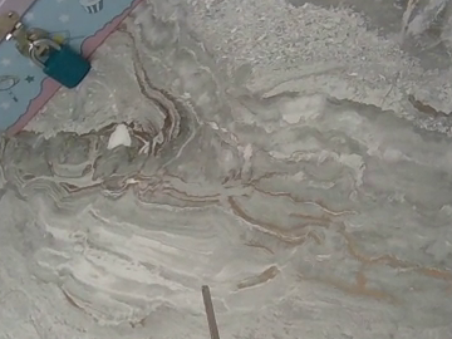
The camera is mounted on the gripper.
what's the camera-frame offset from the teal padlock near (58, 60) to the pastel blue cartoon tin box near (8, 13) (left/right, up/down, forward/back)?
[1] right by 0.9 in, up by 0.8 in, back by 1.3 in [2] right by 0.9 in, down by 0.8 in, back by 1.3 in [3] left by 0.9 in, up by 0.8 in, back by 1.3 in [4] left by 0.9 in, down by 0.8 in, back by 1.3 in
3
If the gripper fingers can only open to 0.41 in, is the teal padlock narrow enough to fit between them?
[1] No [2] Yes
1
